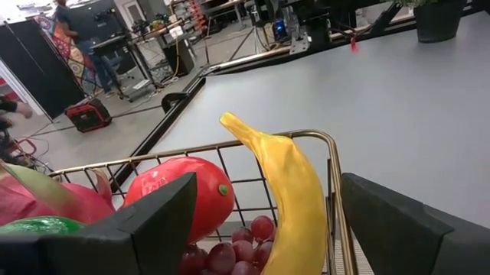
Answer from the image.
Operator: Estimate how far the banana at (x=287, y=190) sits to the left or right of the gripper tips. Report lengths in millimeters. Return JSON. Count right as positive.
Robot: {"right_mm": 14}
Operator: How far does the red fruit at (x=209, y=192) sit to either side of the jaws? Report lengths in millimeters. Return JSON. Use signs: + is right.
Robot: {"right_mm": -34}
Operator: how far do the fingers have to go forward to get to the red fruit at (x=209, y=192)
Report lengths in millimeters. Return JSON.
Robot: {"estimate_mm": 40}
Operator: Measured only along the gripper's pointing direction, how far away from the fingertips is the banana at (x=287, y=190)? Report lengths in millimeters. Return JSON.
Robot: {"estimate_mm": 37}
